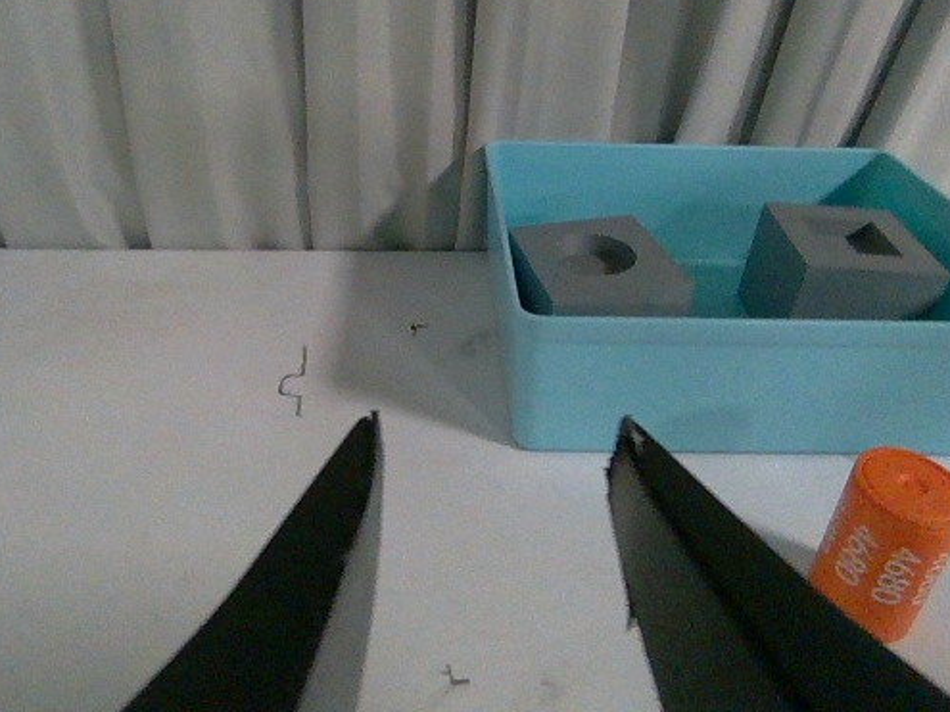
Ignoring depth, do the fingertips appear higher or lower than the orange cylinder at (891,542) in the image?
Higher

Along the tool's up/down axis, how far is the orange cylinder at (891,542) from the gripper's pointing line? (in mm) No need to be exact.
down: 192

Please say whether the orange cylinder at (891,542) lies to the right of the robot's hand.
Yes

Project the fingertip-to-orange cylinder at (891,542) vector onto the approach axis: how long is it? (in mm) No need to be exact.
140

